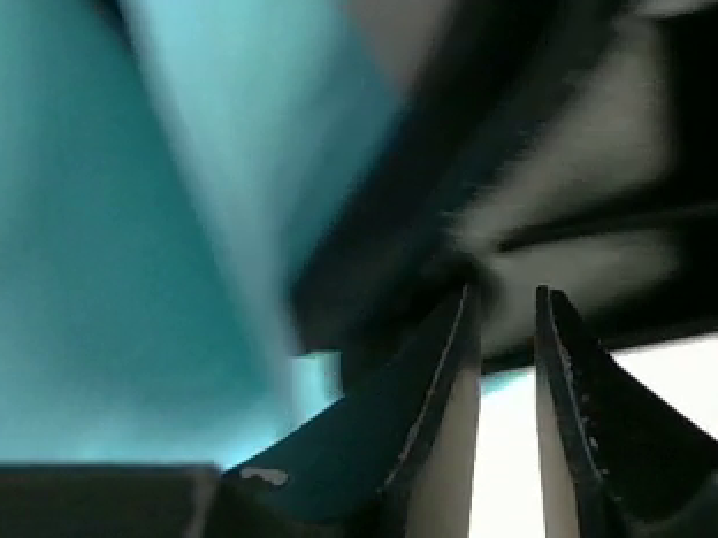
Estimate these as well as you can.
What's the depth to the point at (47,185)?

15.5 cm

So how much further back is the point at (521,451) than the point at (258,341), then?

9.4 cm

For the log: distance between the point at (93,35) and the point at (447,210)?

6.2 cm

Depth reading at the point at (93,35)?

14.6 cm

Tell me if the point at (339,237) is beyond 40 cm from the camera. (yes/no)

no

